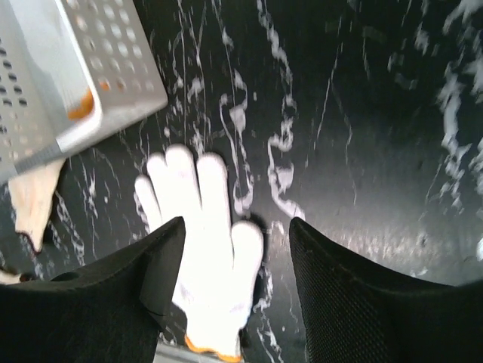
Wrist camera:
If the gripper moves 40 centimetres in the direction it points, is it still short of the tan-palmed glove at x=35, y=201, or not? Nope.
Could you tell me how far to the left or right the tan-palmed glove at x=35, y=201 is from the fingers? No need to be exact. Left: 30 centimetres.
